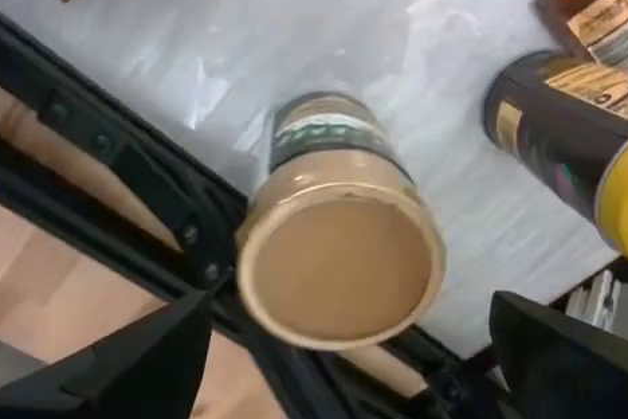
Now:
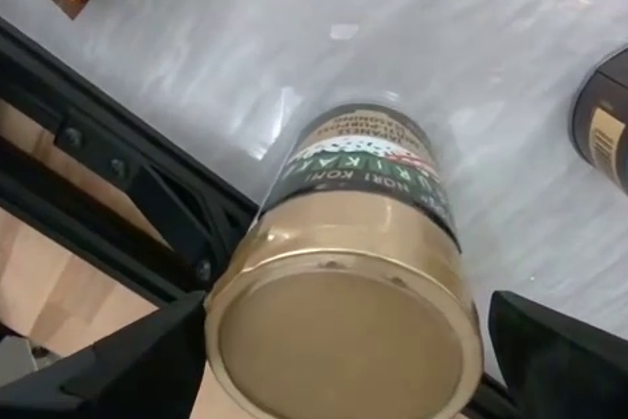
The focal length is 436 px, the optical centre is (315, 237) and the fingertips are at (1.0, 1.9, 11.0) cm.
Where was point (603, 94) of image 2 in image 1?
[506, 91]
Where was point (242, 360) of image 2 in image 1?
[270, 284]
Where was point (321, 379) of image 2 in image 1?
[328, 292]
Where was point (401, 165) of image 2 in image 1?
[372, 136]
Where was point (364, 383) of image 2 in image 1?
[358, 292]
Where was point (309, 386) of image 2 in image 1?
[318, 298]
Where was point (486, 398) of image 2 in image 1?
[417, 344]
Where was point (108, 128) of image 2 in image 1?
[95, 107]
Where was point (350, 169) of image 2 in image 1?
[340, 136]
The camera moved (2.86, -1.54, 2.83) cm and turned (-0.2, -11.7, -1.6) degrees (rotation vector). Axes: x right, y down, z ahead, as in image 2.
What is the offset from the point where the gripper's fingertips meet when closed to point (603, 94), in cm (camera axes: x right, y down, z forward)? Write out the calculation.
In image 1: (506, 91)
Lens distortion: small
Without the rotation = (506, 91) rotated by (0.2, 11.7, 1.6) degrees = (630, 78)
Shift in x = 630 − 603 = 27 px
Pixels from centre = 630 − 315 = 315 px
Depth = (focal length × move right − pixels from centre × move ahead) ÷ shift = (436 × 2.86 − 315 × 2.83) ÷ 27 = (1246.96 − 891.45) ÷ 27 = 355.51 ÷ 27 = 13.2 cm
Right of the camera = (x − centre x) × depth ÷ focal length = (603 − 315) × 13.2 ÷ 436 = 8.7 cm
Down from the camera = (y − centre y) × depth ÷ focal length = (94 − 237) × 13.2 ÷ 436 = -4.3 cm
From the fingertips = (right, down, depth) − fingertips = (8.7, -4.3, 13.2) − (1.0, 1.9, 11.0) = (7.7, -6.2, 2.2) cm
If I closed now, would that point be between the fingertips? no
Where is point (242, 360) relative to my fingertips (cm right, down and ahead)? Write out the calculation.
In image 1: (270, 284)
Lens distortion: small
Without the rotation = (270, 284) rotated by (0.2, 11.7, 1.6) degrees = (358, 282)
Shift in x = 358 − 242 = 116 px
Pixels from centre = 358 − 315 = 43 px
Depth = (focal length × move right − pixels from centre × move ahead) ÷ shift = (436 × 2.86 − 43 × 2.83) ÷ 116 = (1246.96 − 121.69) ÷ 116 = 1125.27 ÷ 116 = 9.7 cm
Right of the camera = (x − centre x) × depth ÷ focal length = (242 − 315) × 9.7 ÷ 436 = -1.6 cm
Down from the camera = (y − centre y) × depth ÷ focal length = (360 − 237) × 9.7 ÷ 436 = 2.7 cm
From the fingertips = (right, down, depth) − fingertips = (-1.6, 2.7, 9.7) − (1.0, 1.9, 11.0) = (-2.6, 0.8, -1.3) cm
If I closed now, would that point be between the fingertips? maybe
